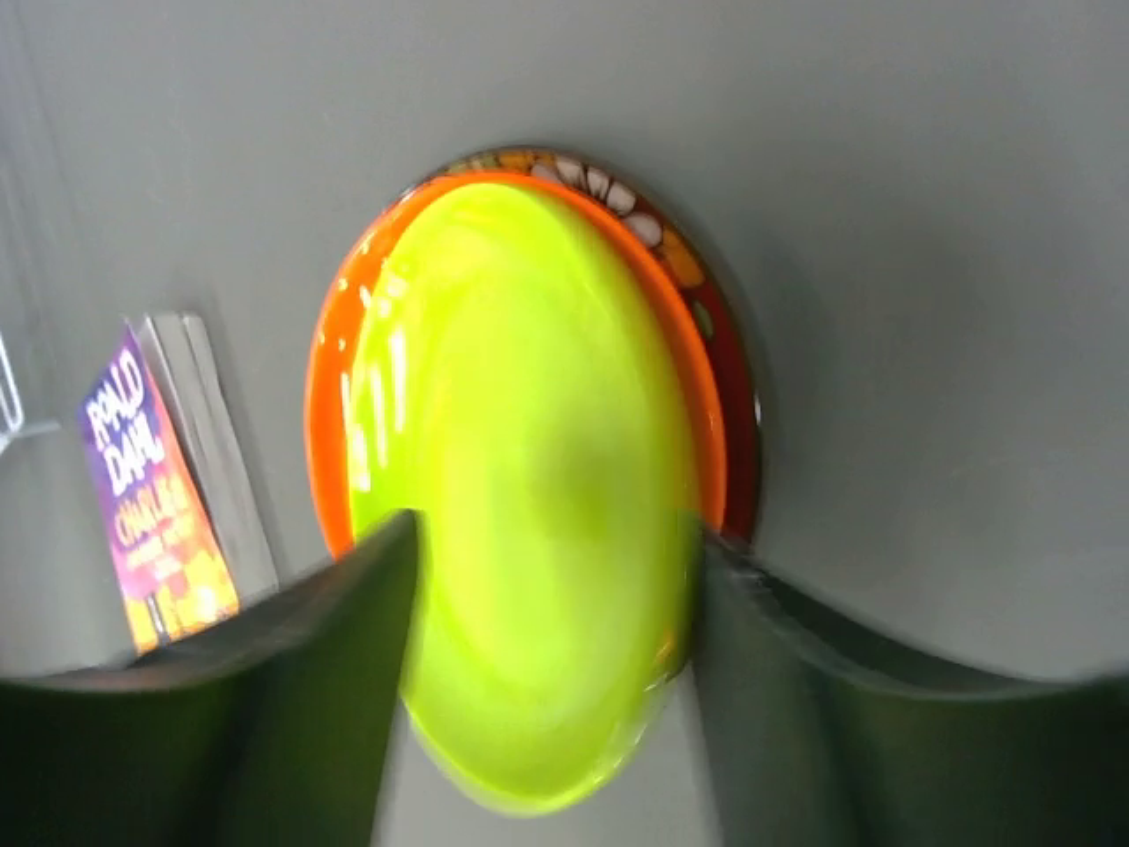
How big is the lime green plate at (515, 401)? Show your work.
Real span ~ 14.1 cm
Opposite edges: (517, 189), (528, 813)
Span in pixels = sqrt((528 - 517)**2 + (813 - 189)**2) = 624 px
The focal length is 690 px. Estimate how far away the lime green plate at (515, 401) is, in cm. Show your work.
Depth = focal length * real span / span in pixels = 690 * 14.1 / 624 = 15.6 cm
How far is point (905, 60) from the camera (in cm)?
14.4
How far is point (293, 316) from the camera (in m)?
0.276
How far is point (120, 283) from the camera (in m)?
0.359
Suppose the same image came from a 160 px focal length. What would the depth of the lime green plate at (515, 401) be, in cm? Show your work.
Depth = focal length * real span / span in pixels = 160 * 14.1 / 624 = 3.6 cm
